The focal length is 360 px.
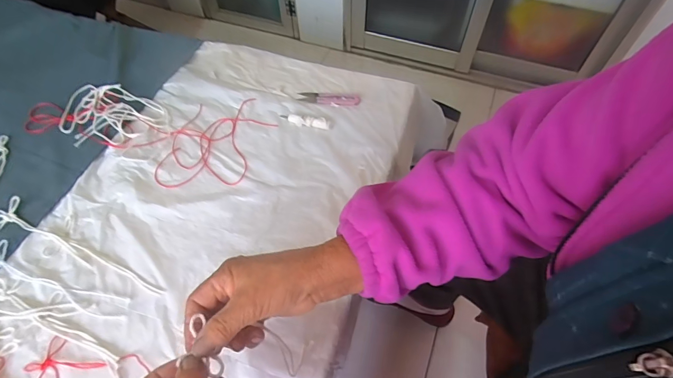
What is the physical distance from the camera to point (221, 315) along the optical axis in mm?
283

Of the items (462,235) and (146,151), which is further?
(146,151)

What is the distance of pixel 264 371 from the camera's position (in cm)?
36.7

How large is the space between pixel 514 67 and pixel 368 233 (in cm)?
122.7

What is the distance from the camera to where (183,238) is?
0.458 metres

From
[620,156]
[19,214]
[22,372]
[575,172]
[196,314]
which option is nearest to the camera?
[620,156]

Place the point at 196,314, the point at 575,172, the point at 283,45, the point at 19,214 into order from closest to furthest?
the point at 575,172 → the point at 196,314 → the point at 19,214 → the point at 283,45

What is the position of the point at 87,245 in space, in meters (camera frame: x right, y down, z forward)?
(-0.311, 0.070, 0.449)

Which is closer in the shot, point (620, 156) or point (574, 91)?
point (620, 156)

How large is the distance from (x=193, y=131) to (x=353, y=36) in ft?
3.132

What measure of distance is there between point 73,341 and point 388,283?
347 mm

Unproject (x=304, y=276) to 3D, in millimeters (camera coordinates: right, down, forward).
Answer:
(-26, 71, 294)

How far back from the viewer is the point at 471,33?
1.237 metres

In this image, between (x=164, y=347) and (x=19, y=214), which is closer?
(x=164, y=347)

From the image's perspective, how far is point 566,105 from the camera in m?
0.271

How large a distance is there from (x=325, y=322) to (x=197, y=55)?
537 mm

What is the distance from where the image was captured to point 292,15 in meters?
1.348

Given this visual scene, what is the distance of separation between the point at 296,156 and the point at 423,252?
279 mm

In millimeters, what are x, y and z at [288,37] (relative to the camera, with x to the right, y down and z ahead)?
(-190, -601, 1427)

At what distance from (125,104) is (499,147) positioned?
54.8 centimetres

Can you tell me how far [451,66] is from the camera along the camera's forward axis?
126.9cm

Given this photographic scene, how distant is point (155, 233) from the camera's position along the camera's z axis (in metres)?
0.463

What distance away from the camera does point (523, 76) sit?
1287mm
